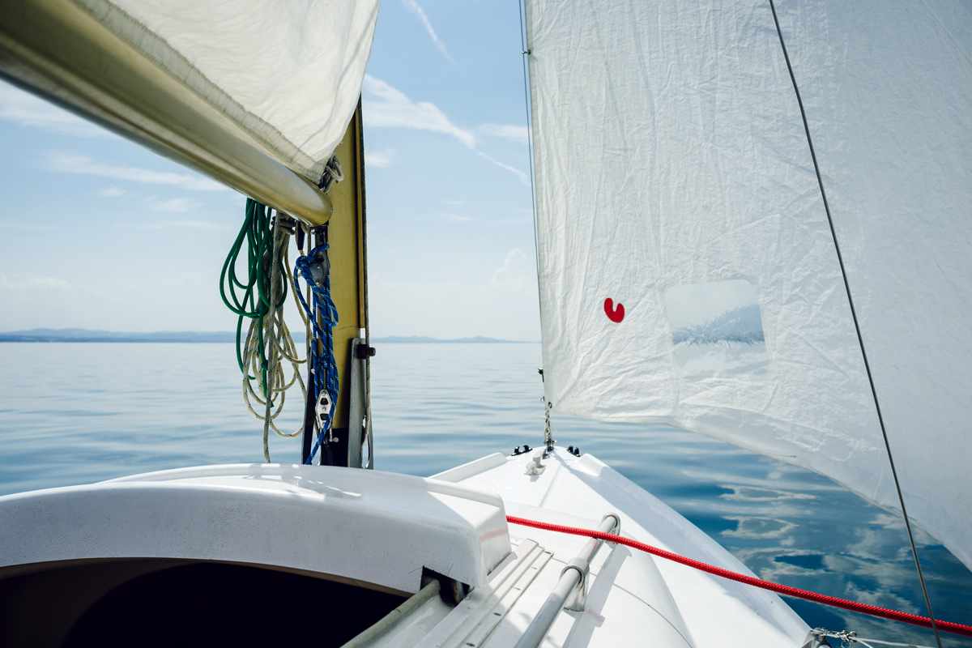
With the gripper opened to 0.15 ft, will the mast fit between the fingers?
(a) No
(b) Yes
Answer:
(a)
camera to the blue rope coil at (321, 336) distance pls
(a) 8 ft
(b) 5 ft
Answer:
(b)
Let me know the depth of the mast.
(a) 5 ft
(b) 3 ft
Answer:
(a)
